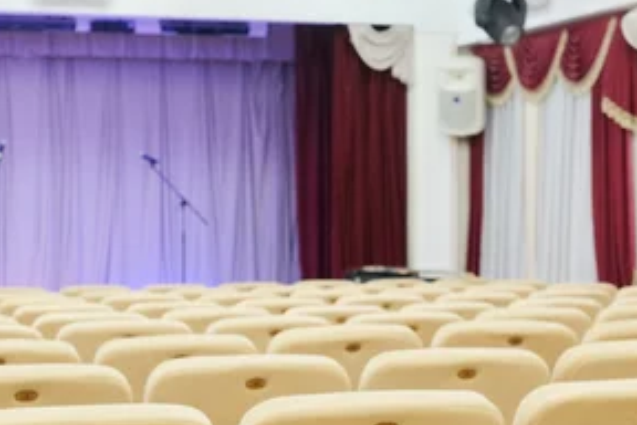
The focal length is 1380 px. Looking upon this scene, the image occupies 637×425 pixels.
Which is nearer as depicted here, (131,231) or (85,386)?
(85,386)

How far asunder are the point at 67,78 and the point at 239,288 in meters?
6.16

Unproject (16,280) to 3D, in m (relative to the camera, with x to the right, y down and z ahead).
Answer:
(-3.14, 0.70, 14.22)

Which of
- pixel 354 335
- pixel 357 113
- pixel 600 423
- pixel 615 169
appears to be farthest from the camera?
pixel 357 113

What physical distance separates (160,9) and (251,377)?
9.80 m

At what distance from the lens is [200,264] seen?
1470 centimetres

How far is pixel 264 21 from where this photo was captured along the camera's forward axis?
1305 centimetres

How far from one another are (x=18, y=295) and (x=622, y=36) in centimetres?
566

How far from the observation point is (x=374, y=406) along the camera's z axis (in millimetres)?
2437

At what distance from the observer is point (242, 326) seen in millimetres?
4744

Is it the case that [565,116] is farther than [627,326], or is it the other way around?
[565,116]

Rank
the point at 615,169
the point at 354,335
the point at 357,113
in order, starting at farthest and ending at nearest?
the point at 357,113 → the point at 615,169 → the point at 354,335

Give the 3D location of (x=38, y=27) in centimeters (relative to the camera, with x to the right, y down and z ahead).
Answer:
(-278, -183, 1367)

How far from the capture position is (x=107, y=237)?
47.4ft

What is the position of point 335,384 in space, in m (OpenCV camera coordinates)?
(0.04, 0.42, 3.33)

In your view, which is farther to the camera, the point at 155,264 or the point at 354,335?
the point at 155,264

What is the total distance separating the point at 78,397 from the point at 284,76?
39.3 feet

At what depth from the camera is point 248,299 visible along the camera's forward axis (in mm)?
7144

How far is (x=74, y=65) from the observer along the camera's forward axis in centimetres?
1431

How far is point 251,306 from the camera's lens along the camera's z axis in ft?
20.6

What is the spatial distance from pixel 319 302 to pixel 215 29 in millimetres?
7791

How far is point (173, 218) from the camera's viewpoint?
14645 mm

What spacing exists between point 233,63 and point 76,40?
5.60 feet
